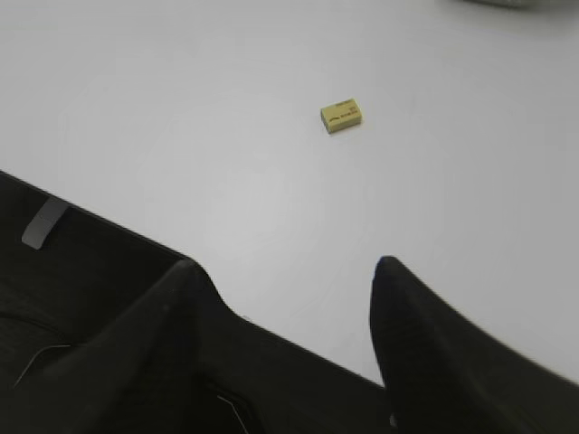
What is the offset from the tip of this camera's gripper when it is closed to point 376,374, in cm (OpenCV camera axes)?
(6.0, 9.4, 18.5)

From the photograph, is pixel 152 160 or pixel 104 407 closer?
pixel 104 407

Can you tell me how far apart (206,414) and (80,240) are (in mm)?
503

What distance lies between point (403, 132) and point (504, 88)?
0.104 m

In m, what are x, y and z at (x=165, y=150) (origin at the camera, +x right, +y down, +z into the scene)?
(-0.111, -0.044, 0.389)

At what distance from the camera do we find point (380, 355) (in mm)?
114

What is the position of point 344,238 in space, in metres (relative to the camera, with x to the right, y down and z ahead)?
(0.041, 0.030, 0.347)

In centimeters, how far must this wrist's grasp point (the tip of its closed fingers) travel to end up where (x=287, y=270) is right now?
21.9

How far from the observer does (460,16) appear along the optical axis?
443mm

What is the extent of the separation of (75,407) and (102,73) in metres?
0.426

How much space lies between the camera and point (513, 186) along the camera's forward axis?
0.360m

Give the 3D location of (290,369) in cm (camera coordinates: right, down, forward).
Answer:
(-0.1, 34.9, 92.0)

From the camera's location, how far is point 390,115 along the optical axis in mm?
394

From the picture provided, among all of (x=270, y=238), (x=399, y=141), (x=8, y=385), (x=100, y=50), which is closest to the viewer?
(x=270, y=238)

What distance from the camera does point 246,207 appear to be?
0.363 meters

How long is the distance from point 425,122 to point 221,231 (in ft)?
0.657

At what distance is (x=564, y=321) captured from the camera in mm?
315

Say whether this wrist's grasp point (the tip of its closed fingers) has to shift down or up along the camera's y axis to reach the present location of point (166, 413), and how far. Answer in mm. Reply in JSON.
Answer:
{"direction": "down", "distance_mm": 18}

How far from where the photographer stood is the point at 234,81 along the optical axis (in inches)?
16.50

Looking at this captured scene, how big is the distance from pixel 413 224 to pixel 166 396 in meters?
0.286

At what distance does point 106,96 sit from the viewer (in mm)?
418

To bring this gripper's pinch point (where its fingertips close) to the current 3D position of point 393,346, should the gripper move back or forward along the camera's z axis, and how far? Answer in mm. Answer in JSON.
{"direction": "back", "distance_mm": 20}

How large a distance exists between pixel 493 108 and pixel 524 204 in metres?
0.094

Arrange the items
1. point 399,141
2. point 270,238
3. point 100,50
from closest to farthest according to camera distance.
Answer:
1. point 270,238
2. point 399,141
3. point 100,50

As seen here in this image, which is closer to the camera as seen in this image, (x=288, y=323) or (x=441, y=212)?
(x=288, y=323)

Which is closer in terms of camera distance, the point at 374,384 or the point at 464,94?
the point at 374,384

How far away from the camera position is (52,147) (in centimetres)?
39.6
